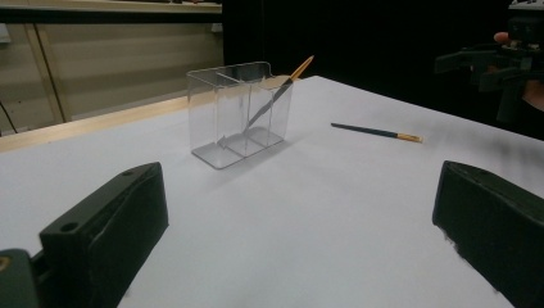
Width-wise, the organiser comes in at 12.9 cm.
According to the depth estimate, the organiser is 30.0 cm from the camera.
